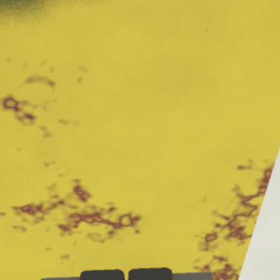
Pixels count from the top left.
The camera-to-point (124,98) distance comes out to 253 mm.
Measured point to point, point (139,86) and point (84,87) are 23 mm apart.
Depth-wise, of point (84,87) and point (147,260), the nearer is point (84,87).
